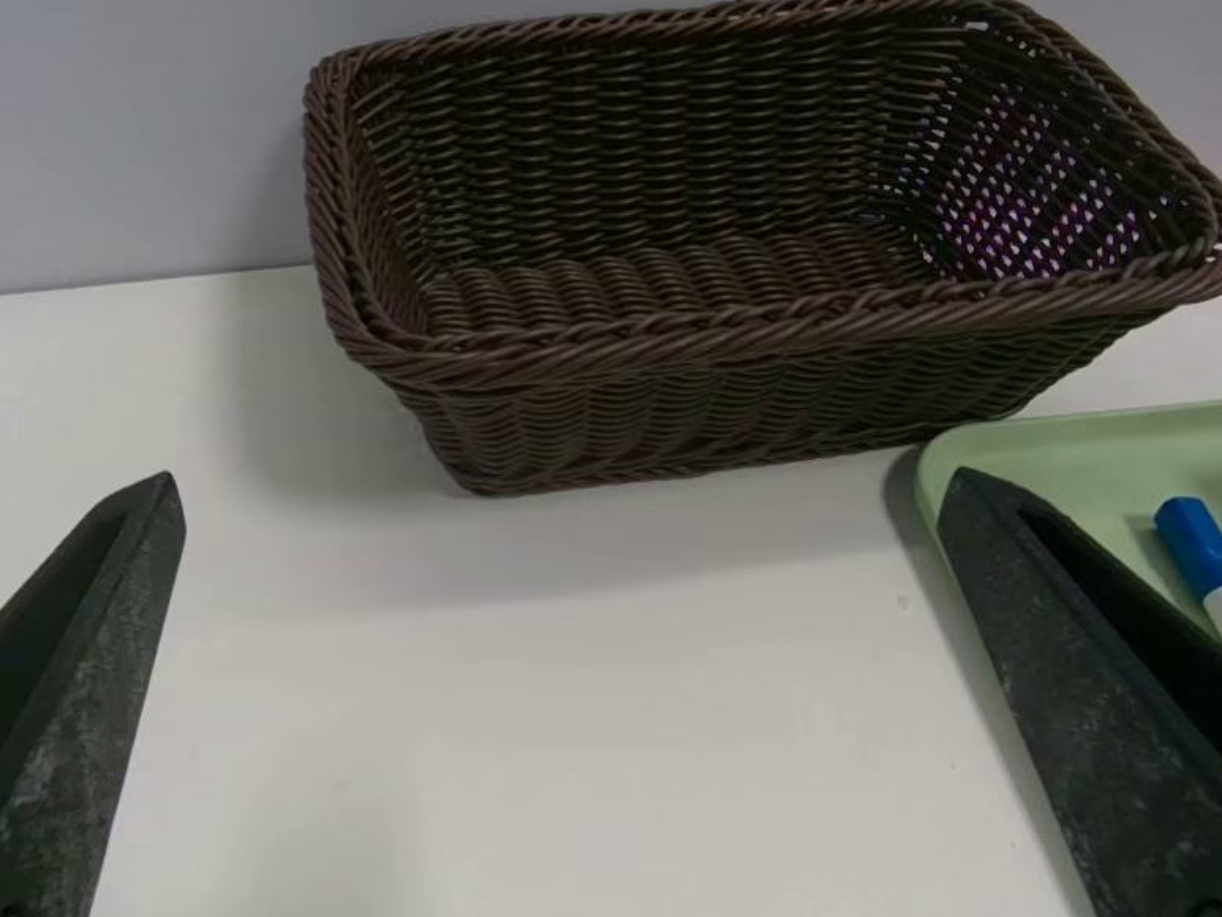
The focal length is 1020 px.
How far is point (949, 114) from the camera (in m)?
0.438
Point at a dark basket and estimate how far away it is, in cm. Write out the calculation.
Position in the image: (765, 359)
Edges: (318, 279), (1220, 182)
Apparent size = sqrt((1220 - 318)**2 + (279 - 182)**2) = 907 px
Physical size ~ 29.5 cm
Distance from the camera = focal length * physical size / apparent size = 1020 * 29.5 / 907 = 33.2 cm
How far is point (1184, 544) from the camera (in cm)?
34.5
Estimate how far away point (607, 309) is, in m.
0.444
